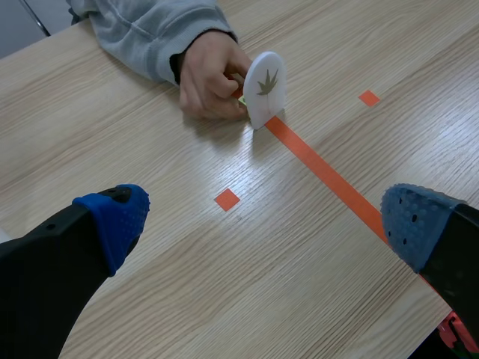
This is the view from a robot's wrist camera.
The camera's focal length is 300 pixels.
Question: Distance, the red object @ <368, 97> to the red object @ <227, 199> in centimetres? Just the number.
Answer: 21.7

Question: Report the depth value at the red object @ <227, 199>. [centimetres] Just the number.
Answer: 31.2

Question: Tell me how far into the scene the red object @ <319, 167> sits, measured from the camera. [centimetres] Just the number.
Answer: 32.2

